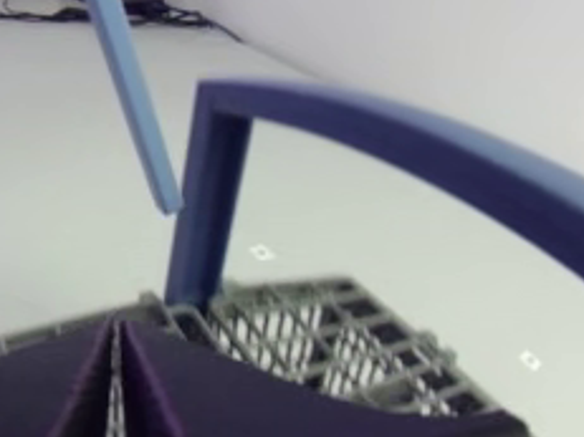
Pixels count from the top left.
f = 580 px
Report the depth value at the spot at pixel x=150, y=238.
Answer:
about 43.4 centimeters
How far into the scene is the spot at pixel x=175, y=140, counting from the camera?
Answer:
about 58.3 centimeters
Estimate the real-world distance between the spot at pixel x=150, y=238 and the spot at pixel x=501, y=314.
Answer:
about 29.7 centimeters
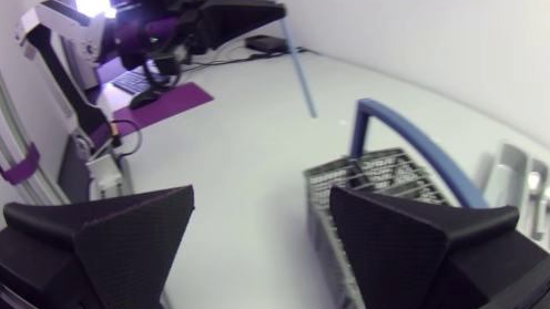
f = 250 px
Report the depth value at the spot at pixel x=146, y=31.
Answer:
about 21.5 centimeters
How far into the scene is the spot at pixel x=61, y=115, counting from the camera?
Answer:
about 222.1 centimeters
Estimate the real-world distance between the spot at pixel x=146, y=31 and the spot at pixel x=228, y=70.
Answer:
about 83.9 centimeters
